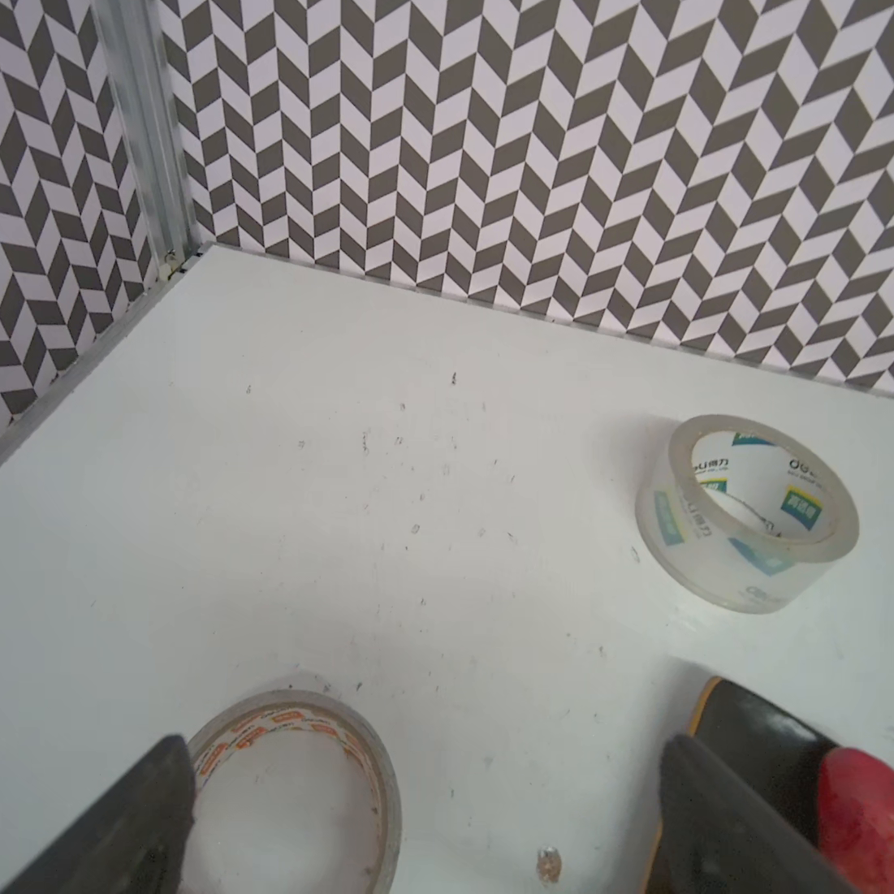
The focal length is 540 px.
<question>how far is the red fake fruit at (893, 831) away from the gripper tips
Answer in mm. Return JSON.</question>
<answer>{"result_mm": 226}</answer>
